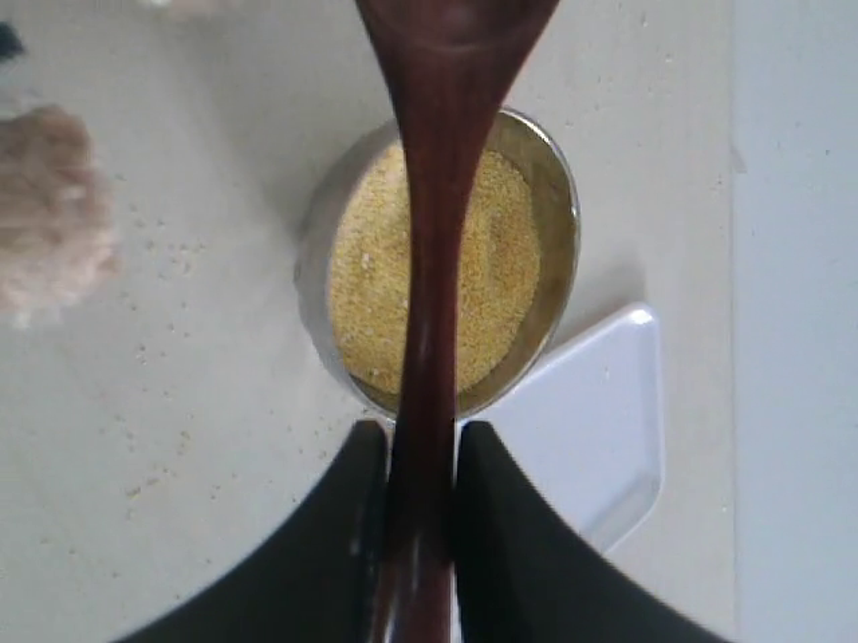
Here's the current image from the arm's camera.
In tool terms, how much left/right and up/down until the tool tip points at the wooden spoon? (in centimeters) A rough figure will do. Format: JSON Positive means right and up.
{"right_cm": 0, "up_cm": 7}
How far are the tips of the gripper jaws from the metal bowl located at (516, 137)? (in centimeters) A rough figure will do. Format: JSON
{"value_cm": 19}
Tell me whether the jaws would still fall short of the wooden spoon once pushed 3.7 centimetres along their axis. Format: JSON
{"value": false}
